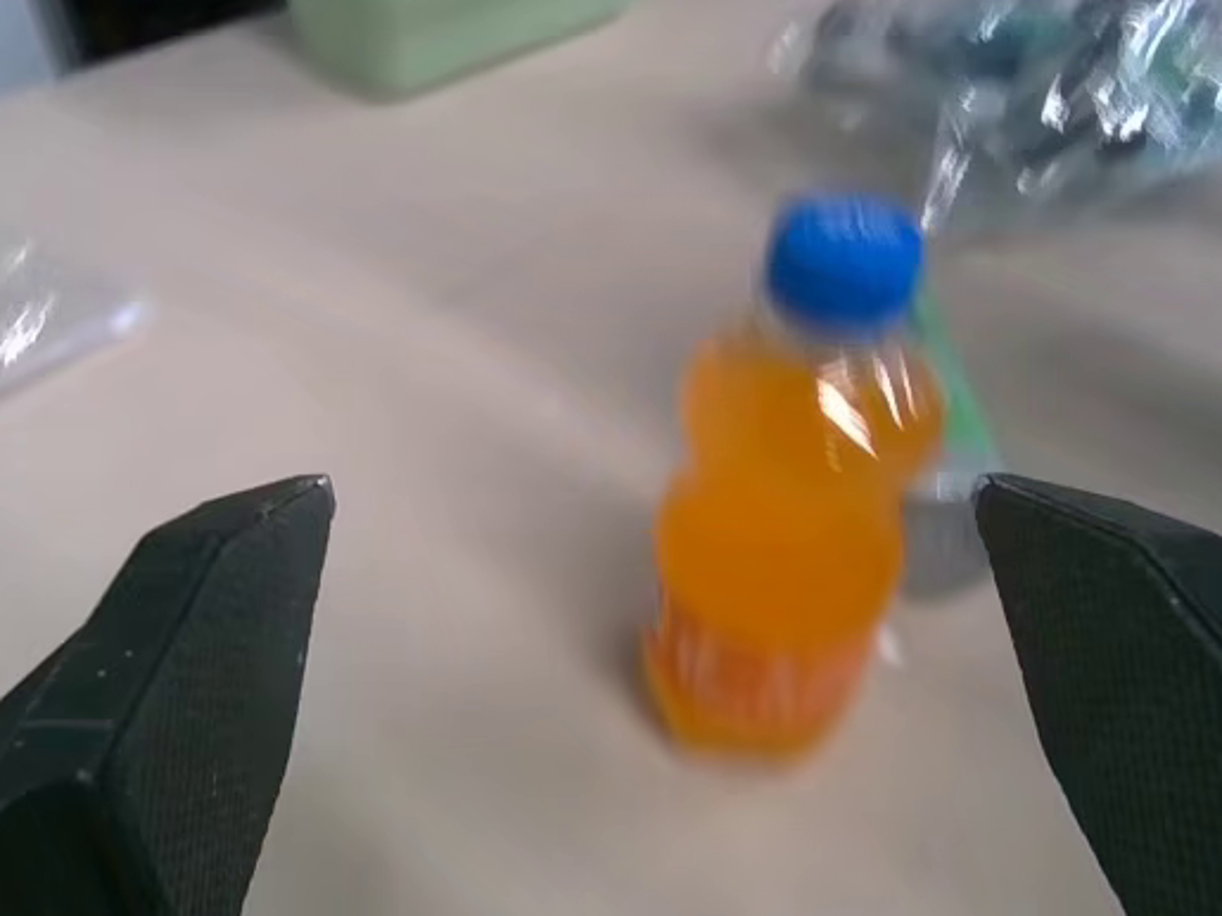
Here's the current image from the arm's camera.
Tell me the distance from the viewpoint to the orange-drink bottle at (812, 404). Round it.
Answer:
I'd estimate 6in.
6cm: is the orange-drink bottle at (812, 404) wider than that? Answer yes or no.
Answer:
no
